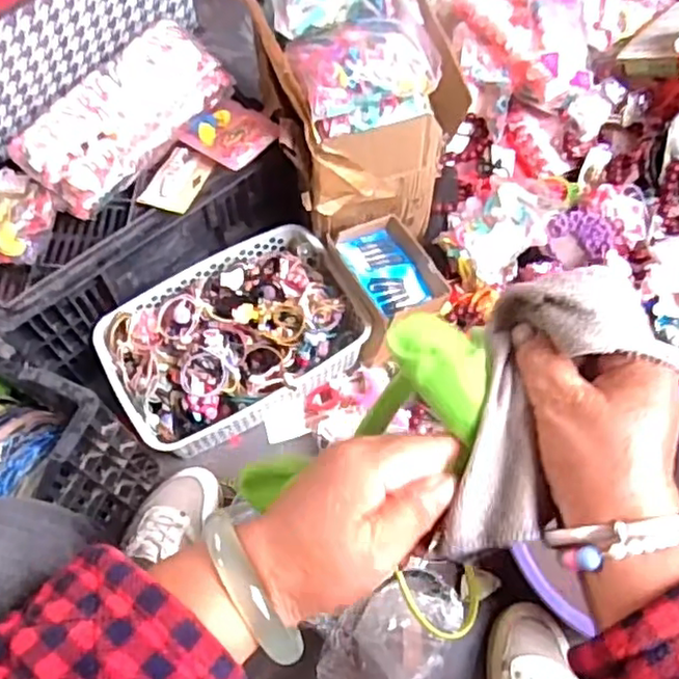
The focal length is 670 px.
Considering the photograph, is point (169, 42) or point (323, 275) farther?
point (323, 275)

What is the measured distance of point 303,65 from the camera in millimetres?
707

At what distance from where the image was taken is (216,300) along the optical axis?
0.81 metres

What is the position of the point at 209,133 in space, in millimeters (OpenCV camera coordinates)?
(-147, -230, 788)

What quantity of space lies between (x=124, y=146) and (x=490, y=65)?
0.56m

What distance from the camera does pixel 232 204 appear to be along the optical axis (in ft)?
2.77

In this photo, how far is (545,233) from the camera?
931 millimetres

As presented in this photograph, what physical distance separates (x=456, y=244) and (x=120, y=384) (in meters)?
0.45

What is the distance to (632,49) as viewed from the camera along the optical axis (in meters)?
1.01

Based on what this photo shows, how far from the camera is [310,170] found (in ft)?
2.43

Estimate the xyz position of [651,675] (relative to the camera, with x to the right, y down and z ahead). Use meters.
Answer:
(0.119, 0.128, 0.246)

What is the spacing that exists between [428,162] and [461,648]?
0.54 meters

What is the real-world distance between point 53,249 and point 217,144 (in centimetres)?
21.3

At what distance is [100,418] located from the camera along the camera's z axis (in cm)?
64.0

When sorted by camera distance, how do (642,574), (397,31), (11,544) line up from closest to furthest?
(642,574), (11,544), (397,31)

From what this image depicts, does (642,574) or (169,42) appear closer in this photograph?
(642,574)

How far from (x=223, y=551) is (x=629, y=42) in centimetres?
102.6

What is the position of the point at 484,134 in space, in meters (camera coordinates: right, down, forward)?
(0.215, -0.301, 1.043)

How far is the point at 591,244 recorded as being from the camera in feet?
3.00

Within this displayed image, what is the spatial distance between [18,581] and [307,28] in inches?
23.20

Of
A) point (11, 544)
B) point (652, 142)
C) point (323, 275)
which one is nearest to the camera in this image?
point (11, 544)

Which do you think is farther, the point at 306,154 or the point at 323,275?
the point at 323,275

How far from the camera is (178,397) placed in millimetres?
758
